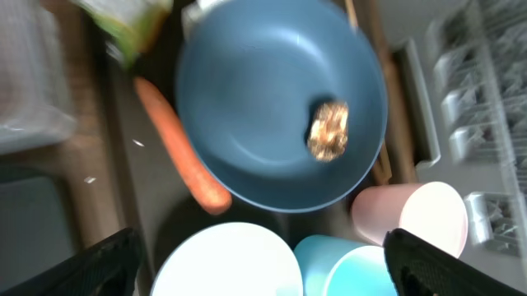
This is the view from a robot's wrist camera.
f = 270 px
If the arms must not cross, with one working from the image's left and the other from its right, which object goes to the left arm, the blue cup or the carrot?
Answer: the carrot
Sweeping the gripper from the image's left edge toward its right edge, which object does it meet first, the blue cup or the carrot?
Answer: the carrot
